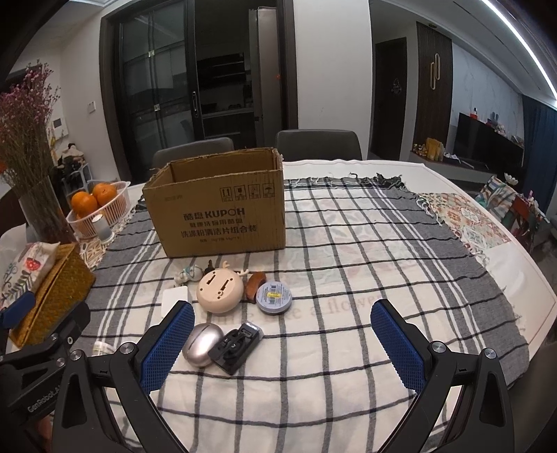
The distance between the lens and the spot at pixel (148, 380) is 5.6 cm.
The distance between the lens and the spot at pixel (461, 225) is 42.5 cm.
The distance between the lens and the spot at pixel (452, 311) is 25.0 cm.
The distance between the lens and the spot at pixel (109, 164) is 133.2 cm.
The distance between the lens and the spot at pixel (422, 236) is 39.9 cm.
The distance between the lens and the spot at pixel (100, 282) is 32.4 cm.
